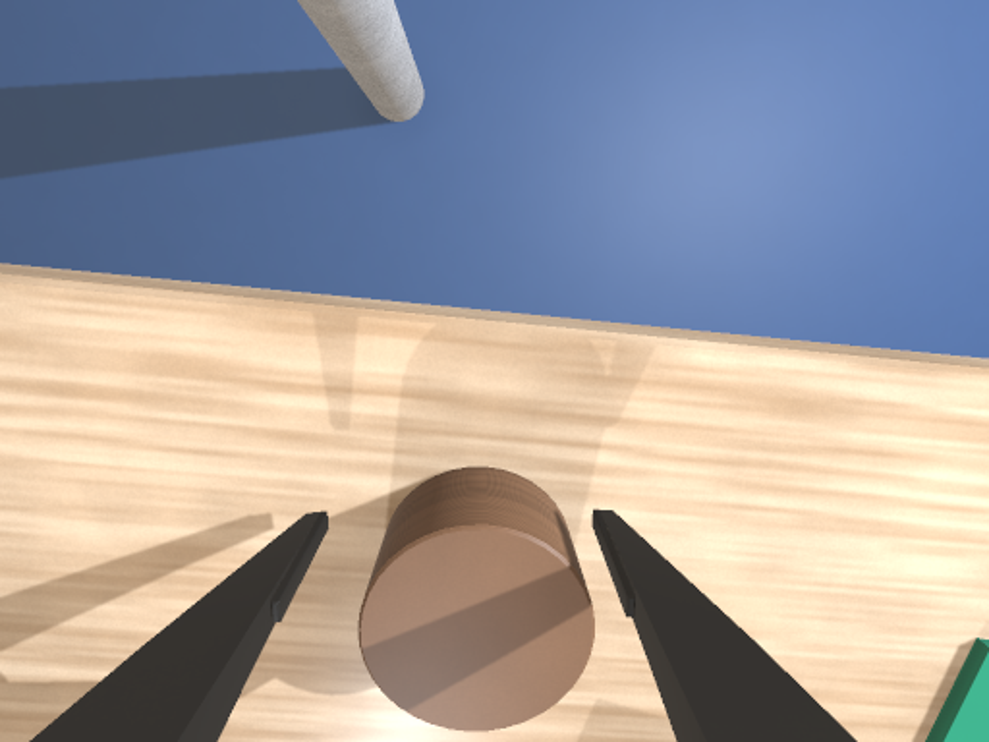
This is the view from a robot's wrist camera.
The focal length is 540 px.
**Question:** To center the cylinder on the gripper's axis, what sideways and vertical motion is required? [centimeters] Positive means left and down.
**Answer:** [-0.4, 1.1]

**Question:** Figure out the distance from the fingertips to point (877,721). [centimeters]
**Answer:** 16.1

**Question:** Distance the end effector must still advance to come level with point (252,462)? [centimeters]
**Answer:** 1.6

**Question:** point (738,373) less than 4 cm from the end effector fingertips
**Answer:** No

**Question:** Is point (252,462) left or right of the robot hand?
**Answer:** left

